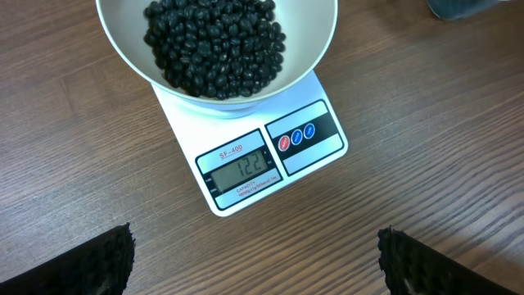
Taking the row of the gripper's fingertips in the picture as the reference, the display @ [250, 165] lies above it.
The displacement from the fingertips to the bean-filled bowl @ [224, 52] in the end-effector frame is 0.034 m left, 0.045 m up and 0.179 m forward.
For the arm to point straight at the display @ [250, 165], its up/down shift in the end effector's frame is 0.055 m down.
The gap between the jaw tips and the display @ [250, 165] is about 0.162 m.
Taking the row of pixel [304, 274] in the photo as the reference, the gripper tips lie above it.
